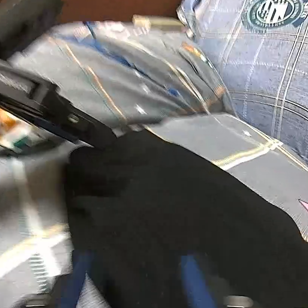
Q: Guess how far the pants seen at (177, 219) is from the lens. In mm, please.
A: Roughly 170 millimetres from the viewpoint.
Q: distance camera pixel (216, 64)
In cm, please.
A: Estimated at 51.1 centimetres.
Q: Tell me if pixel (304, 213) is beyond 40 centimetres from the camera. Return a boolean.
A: false
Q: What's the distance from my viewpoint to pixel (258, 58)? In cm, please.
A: 43.8 centimetres.
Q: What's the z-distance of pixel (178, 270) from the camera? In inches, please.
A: Pixel (178, 270) sits about 5.3 inches away.
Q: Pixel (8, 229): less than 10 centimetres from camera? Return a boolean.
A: false
